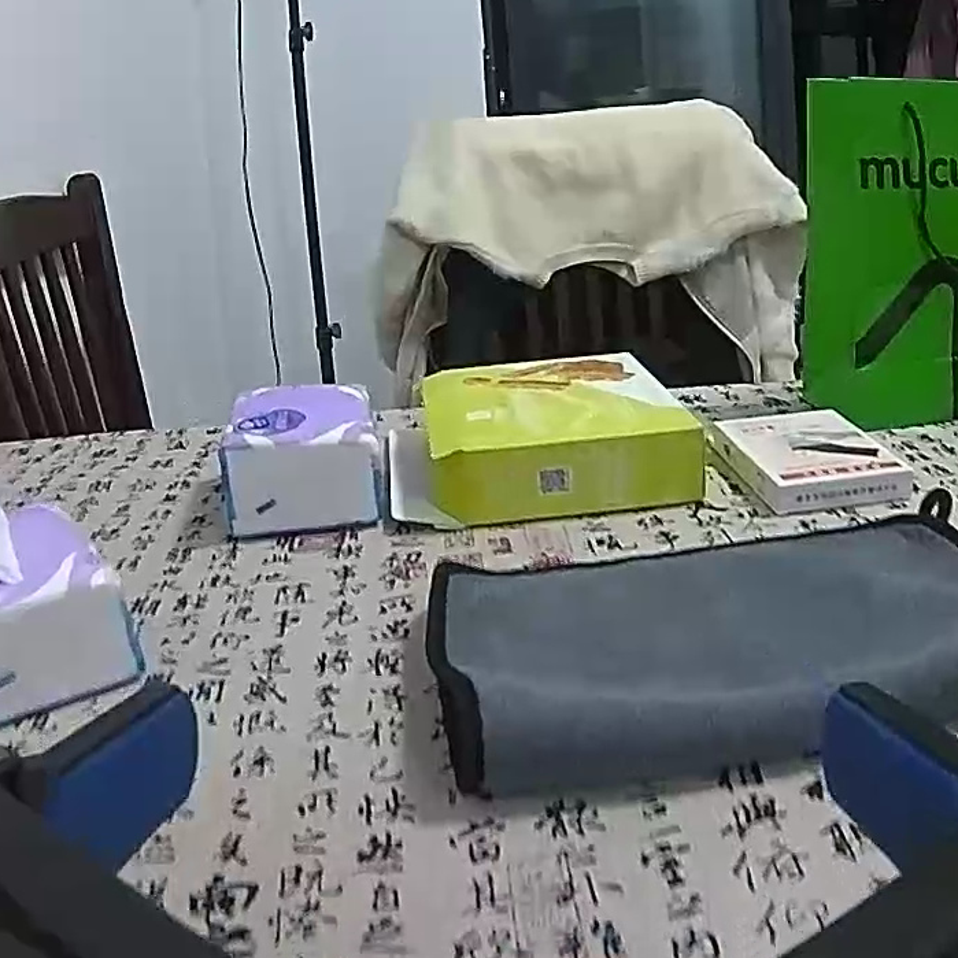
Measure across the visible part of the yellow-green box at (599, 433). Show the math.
Physical size ~ 16.6 cm
Opposite edges: (430, 451), (700, 423)
Size in the image = sqrt((700 - 430)**2 + (451 - 423)**2) = 271 px
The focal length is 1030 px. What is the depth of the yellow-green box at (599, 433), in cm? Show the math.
Depth = focal length * physical size / size in the image = 1030 * 16.6 / 271 = 63.1 cm
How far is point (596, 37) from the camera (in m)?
2.13
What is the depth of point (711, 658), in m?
0.43
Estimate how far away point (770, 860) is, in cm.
32.4
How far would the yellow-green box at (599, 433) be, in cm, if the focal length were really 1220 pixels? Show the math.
Depth = focal length * physical size / size in the image = 1220 * 16.6 / 271 = 74.7 cm
